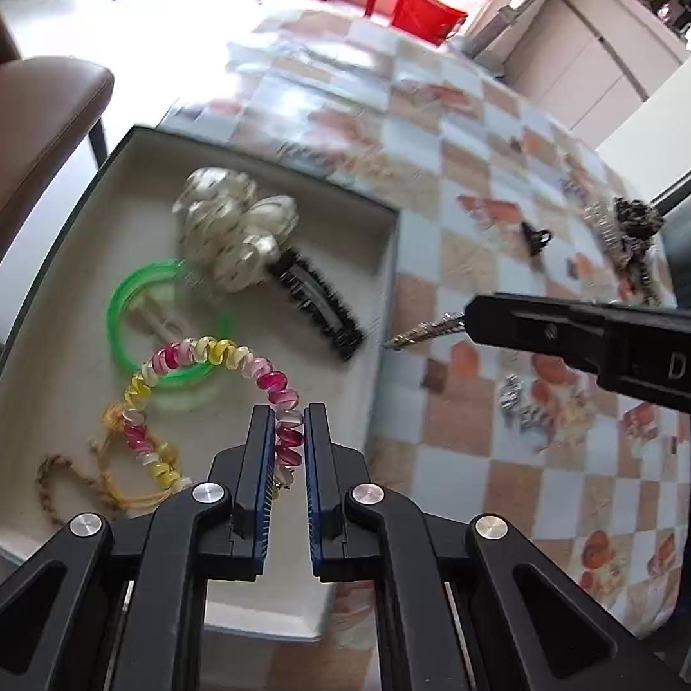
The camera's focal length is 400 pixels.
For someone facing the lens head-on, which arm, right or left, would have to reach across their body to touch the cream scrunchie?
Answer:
left
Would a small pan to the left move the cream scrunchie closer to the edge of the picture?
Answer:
no
